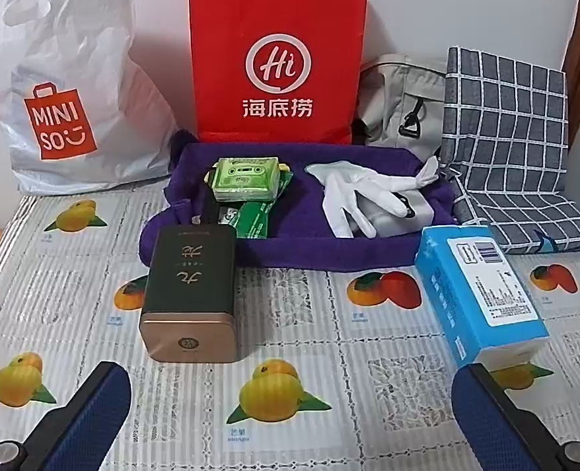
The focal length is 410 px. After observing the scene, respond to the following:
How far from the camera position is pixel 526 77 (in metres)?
0.53

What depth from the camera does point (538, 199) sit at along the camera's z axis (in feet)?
1.91

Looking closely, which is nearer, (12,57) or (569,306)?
(12,57)

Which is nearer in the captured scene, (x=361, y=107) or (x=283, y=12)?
(x=283, y=12)

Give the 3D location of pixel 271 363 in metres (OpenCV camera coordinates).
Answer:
(-0.017, 0.117, 0.359)

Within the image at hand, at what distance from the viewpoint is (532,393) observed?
13.18 inches

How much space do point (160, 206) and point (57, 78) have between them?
0.714 feet

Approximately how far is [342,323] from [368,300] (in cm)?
4.3

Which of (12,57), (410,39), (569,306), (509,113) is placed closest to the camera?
(12,57)

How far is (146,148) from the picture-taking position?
0.51 m

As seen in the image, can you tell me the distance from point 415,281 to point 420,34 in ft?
1.44

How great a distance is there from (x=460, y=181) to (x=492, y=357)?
1.018ft

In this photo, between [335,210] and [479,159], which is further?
[479,159]

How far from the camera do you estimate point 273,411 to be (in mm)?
322

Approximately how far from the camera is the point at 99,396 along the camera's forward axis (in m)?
0.08

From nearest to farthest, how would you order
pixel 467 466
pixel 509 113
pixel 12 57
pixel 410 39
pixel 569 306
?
pixel 467 466 < pixel 12 57 < pixel 569 306 < pixel 509 113 < pixel 410 39

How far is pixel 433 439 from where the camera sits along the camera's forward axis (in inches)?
11.91

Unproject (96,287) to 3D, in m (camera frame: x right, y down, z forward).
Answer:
(-0.213, 0.055, 0.410)

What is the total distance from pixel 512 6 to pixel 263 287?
66.3 centimetres

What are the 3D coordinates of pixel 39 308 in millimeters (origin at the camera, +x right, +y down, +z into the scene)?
(-274, 77, 379)

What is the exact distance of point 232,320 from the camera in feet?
1.06

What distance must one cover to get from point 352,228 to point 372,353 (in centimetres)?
15.6

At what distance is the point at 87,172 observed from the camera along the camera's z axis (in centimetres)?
49.2
